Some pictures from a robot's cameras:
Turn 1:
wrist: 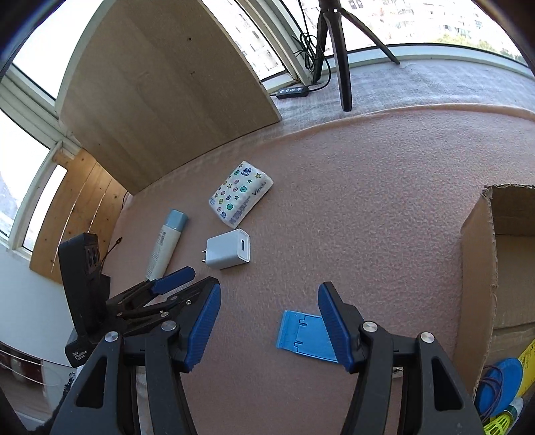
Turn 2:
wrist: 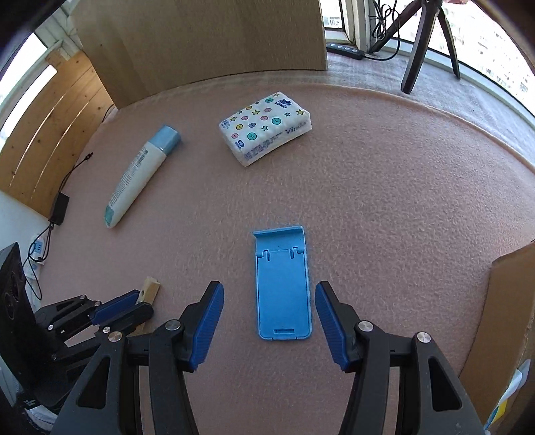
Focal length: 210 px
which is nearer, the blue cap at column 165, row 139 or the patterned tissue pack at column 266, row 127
the patterned tissue pack
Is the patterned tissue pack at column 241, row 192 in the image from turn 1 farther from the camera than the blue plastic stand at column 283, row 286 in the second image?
yes
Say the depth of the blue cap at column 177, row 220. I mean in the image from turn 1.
roughly 29.6 centimeters
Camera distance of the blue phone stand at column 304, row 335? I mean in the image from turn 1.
roughly 15.6 centimeters
